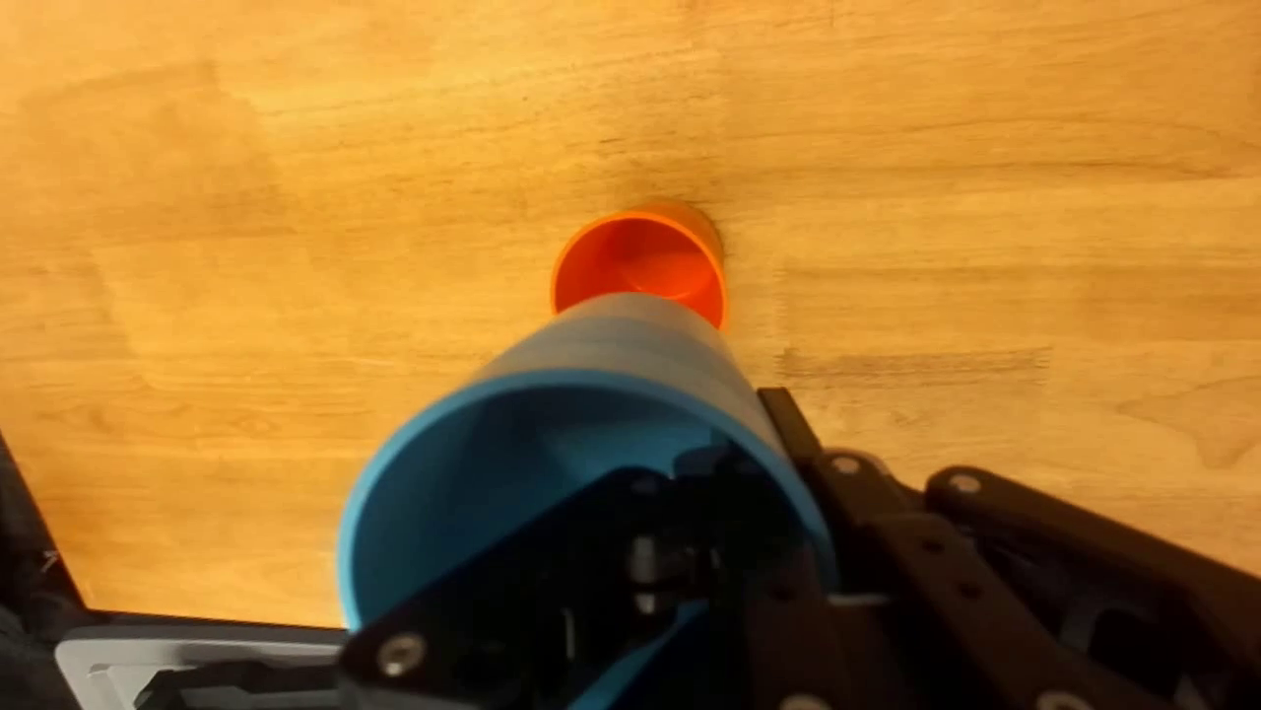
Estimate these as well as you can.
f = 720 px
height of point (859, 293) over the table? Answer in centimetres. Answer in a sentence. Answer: It's 0.0 cm up.
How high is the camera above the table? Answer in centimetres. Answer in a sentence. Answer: The camera is at 36.9 cm.
